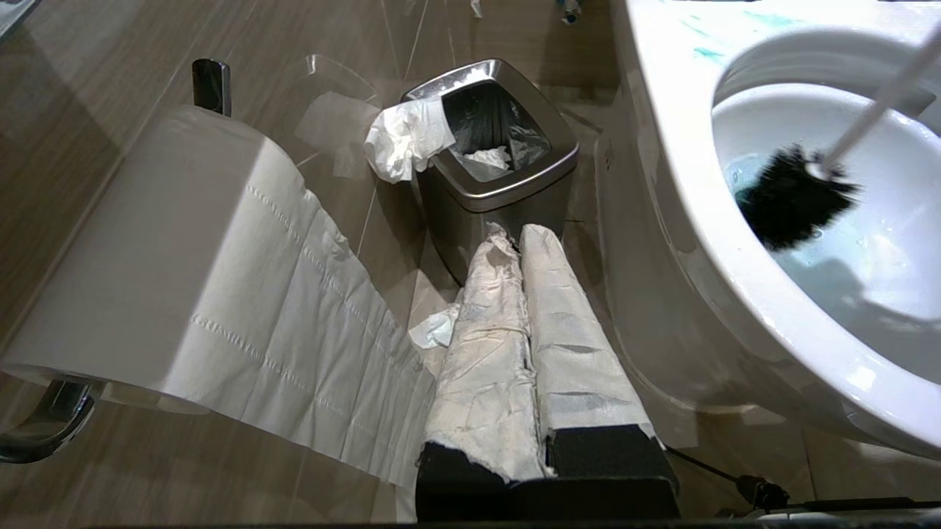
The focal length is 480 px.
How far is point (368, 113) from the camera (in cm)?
58.0
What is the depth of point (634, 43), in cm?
51.3
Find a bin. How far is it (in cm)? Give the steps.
Pixel: (507, 184)
Opposite edges: (420, 193), (570, 127)
Size in the image = √((570 − 420)² + (193 − 127)²) = 164 px
Actual size ≈ 22.0 cm
Distance = focal length × actual size / size in the image = 480 × 22.0 / 164 = 64.4 cm
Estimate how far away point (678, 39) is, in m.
0.505
